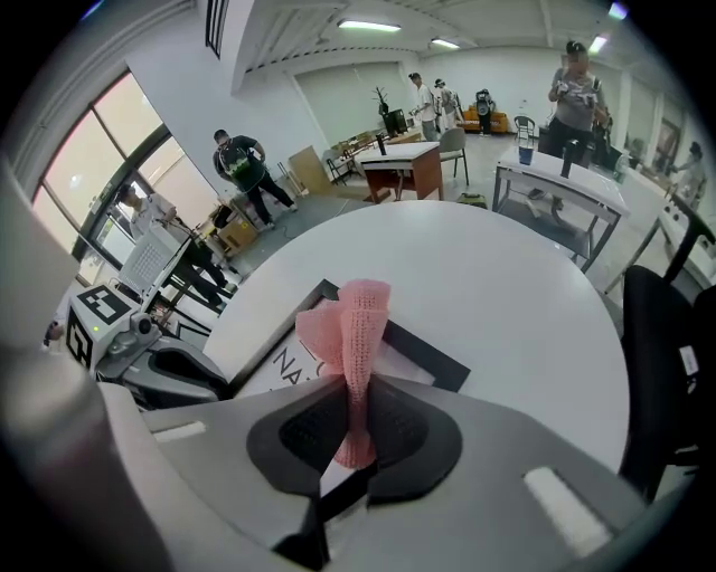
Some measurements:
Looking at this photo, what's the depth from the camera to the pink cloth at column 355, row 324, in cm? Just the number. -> 9.2
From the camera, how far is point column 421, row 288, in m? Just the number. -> 0.148
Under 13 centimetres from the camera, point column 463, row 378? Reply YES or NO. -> YES
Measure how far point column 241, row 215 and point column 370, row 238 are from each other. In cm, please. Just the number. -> 294.5
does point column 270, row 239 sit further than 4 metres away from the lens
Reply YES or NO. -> NO
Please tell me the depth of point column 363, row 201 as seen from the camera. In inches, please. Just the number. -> 70.3
